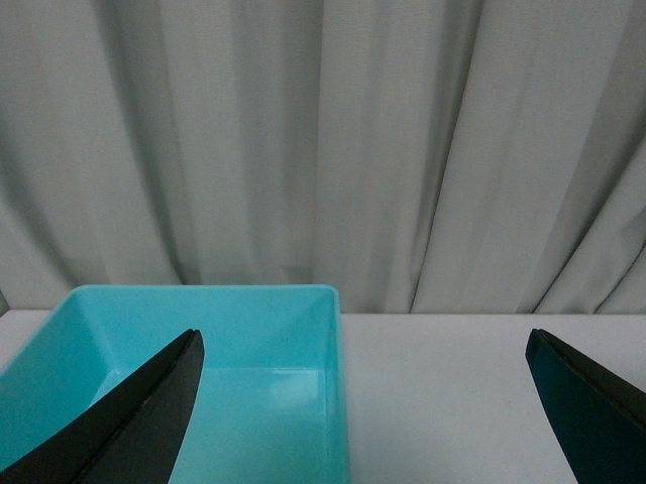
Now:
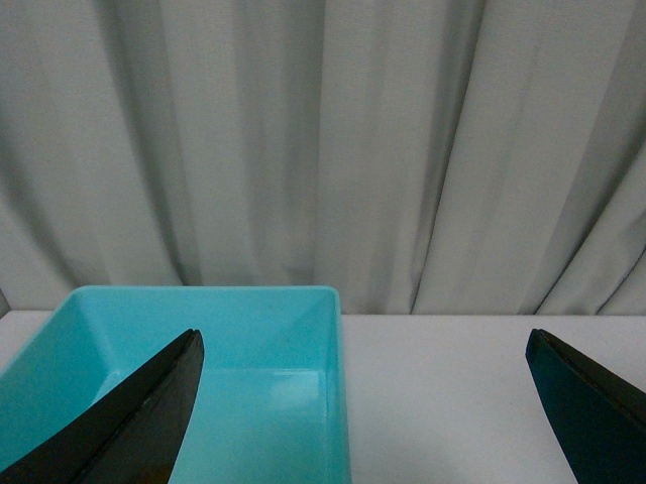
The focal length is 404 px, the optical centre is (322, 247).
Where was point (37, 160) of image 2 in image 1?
[36, 160]
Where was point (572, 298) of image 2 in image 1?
[571, 297]
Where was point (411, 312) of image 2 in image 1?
[410, 310]
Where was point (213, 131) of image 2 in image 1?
[212, 131]
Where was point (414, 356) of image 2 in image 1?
[413, 355]
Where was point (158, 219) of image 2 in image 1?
[158, 218]
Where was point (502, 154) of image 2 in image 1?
[500, 153]
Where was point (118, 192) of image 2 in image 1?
[117, 191]
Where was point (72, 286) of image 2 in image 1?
[71, 286]
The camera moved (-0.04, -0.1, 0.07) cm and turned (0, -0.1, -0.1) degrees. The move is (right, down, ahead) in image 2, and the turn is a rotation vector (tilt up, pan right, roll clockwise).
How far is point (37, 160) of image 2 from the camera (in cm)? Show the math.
Match in image 1: (36, 160)
Lens distortion: small
With the camera's turn undone = (36, 160) rotated by (0, 0.1, 0.1) degrees = (37, 160)
Parallax in x = 37 - 37 = 0 px, too small to triangulate
Depth ≈ 38.6 cm
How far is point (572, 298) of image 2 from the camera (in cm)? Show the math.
Match in image 1: (571, 297)
Lens distortion: small
With the camera's turn undone = (571, 297) rotated by (0, 0.1, 0.1) degrees = (572, 297)
Parallax in y = 297 - 298 = -1 px, too small to triangulate
Depth ≈ 49.3 cm
